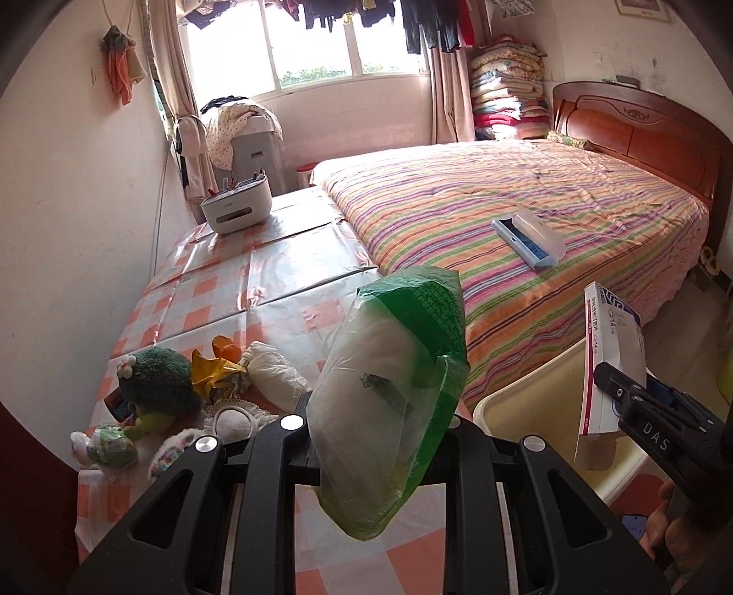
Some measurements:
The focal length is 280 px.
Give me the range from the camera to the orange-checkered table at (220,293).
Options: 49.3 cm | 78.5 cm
49.3 cm
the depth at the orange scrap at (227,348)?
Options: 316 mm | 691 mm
316 mm
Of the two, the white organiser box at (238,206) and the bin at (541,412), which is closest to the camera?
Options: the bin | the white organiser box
the bin
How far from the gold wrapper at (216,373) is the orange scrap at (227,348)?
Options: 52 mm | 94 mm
52 mm
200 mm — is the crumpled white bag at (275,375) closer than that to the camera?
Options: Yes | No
No
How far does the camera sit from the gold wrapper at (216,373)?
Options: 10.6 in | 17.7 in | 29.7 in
10.6 in
